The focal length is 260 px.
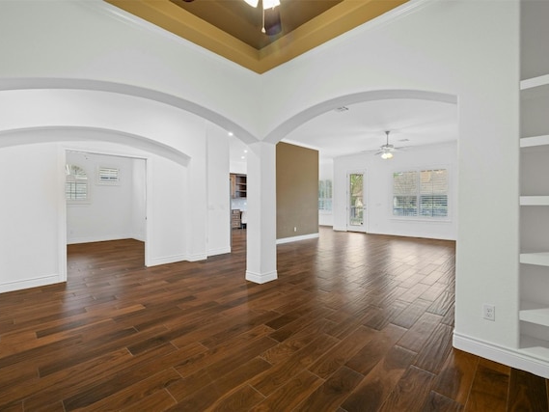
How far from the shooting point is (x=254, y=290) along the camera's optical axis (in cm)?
360

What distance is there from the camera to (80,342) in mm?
2359

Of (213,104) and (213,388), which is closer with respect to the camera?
(213,388)

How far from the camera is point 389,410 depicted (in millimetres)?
1522

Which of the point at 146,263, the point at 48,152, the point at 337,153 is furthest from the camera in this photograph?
the point at 337,153

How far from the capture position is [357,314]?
282cm

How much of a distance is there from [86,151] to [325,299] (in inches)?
179

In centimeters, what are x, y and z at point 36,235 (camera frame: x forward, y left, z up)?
(392, 358, -45)

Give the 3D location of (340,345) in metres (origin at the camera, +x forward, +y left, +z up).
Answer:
(2.21, -0.57, -1.21)

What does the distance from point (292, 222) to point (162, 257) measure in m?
4.08

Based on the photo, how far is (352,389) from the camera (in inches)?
66.9

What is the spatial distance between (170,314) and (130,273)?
216cm

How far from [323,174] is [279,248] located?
265 inches

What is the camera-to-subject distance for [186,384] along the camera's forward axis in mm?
1779

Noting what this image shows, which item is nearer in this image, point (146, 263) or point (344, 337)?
point (344, 337)

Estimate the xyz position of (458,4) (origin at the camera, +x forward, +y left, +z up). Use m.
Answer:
(2.08, -1.52, 1.66)

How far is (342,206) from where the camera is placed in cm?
1047

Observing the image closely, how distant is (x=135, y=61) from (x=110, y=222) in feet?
23.9

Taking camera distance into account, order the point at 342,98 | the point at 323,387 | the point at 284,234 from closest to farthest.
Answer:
the point at 323,387 → the point at 342,98 → the point at 284,234

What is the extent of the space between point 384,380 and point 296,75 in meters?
3.31

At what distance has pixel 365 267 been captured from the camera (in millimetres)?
4740

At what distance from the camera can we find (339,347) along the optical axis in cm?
218

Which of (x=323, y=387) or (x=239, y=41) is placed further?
(x=239, y=41)
